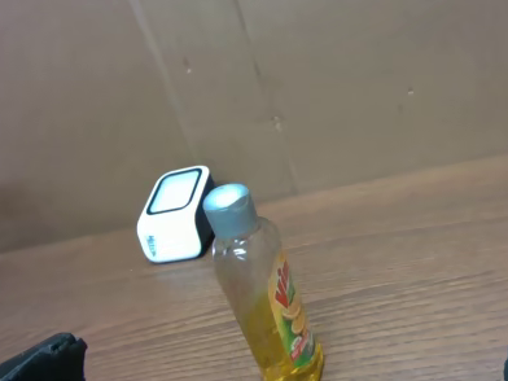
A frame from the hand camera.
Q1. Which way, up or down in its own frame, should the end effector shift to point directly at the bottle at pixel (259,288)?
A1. It's down.

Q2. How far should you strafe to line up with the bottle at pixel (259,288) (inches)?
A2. That's 1.2 in left.

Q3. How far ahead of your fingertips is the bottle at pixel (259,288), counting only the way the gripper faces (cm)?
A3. Roughly 15.7 cm ahead of the tips.

